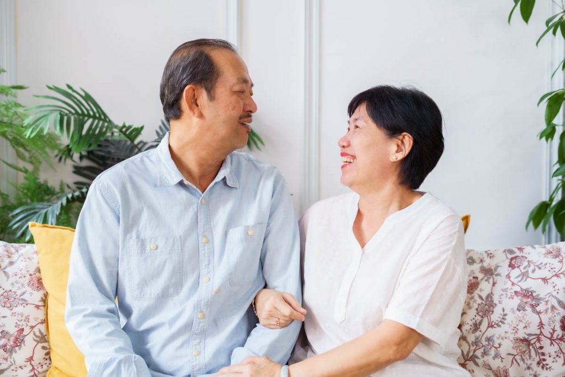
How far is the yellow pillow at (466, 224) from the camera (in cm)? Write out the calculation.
Edge pixels: (462, 216), (466, 232)
Physical size ≈ 5.6 cm
Apparent size = √((466 − 462)² + (232 − 216)²) = 16 px
Focal length ≈ 520 px
Distance from the camera = focal length × physical size ÷ apparent size = 520 × 5.6 ÷ 16 = 182.0 cm
